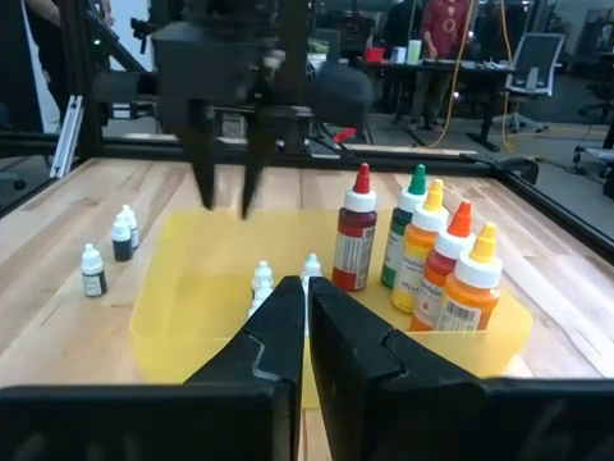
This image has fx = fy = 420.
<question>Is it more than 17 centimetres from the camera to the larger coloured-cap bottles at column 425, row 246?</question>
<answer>yes</answer>
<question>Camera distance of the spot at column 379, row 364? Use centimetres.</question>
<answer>about 6.5 centimetres</answer>
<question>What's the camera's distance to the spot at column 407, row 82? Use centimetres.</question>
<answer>about 455.4 centimetres</answer>
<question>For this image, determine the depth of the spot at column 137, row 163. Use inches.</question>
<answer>about 27.9 inches</answer>
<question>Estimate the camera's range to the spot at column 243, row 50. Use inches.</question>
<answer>about 8.3 inches</answer>
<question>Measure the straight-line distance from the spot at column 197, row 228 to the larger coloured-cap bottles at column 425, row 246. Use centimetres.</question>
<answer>about 20.4 centimetres</answer>
